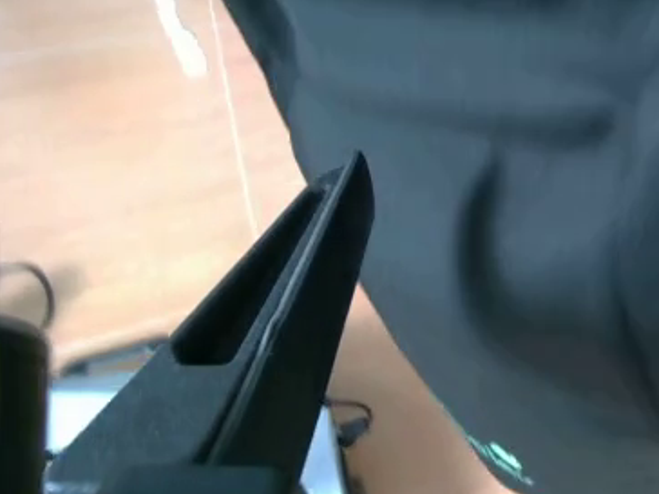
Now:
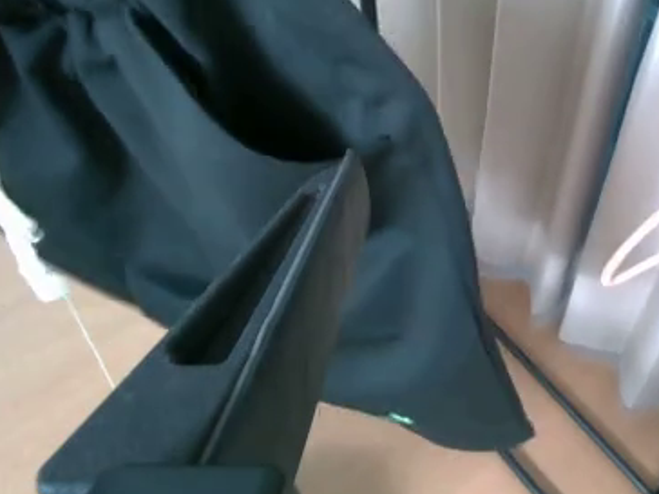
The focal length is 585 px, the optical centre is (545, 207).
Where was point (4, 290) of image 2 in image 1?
[188, 104]
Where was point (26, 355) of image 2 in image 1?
[191, 164]
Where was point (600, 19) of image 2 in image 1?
out of view
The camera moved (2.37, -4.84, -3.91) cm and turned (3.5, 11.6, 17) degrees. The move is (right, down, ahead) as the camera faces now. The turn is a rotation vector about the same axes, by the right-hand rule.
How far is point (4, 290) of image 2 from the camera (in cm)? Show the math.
Same point in image 1: (188, 104)
Lens distortion: too large to triangulate
Estimated depth ≈ 121.5 cm
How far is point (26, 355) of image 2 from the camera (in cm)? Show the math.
Same point in image 1: (191, 164)
Lens distortion: too large to triangulate
Estimated depth ≈ 114.3 cm
